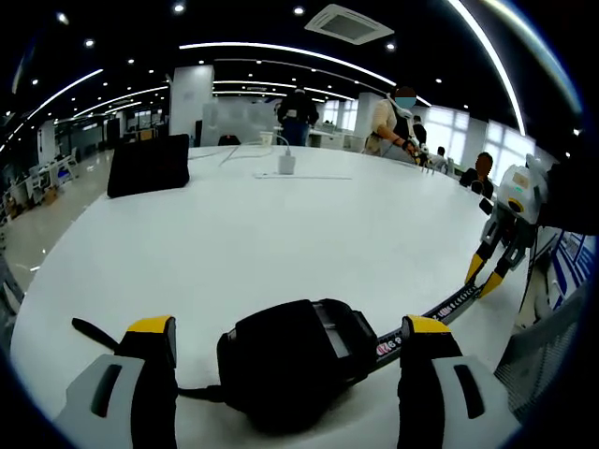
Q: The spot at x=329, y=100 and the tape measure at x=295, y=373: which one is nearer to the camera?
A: The nearer one is the tape measure at x=295, y=373.
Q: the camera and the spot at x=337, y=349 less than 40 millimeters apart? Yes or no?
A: No.
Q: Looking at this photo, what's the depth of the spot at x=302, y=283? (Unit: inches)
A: 8.3 inches or so.
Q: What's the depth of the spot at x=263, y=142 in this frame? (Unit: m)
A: I'd estimate 0.932 meters.
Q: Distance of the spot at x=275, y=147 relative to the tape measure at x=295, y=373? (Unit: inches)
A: Straight line: 42.5 inches.
